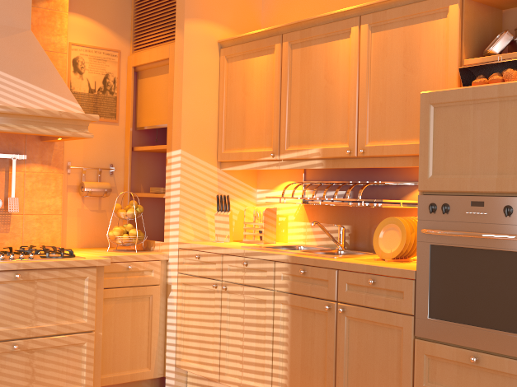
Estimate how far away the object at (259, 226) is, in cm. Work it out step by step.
Opposite edges: (259, 206), (259, 244)
Actual size ≈ 23.2 cm
Size in the image = 244 - 206 = 38 px
Focal length ≈ 730 px
Depth = focal length × actual size / size in the image = 730 × 23.2 / 38 = 445.7 cm
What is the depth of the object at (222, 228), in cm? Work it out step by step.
Opposite edges: (223, 212), (224, 242)
Actual size ≈ 18.6 cm
Size in the image = √((224 - 223)² + (242 - 212)²) = 30 px
Depth = focal length × actual size / size in the image = 730 × 18.6 / 30 = 452.6 cm
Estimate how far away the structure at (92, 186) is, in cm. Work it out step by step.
Opposite edges: (66, 170), (115, 170)
Actual size ≈ 31.3 cm
Size in the image = 115 - 66 = 49 px
Depth = focal length × actual size / size in the image = 730 × 31.3 / 49 = 466.3 cm
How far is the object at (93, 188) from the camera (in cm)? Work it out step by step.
Opposite edges: (79, 188), (111, 189)
Actual size ≈ 20.7 cm
Size in the image = √((111 - 79)² + (189 - 188)²) = 32 px
Depth = focal length × actual size / size in the image = 730 × 20.7 / 32 = 472.2 cm
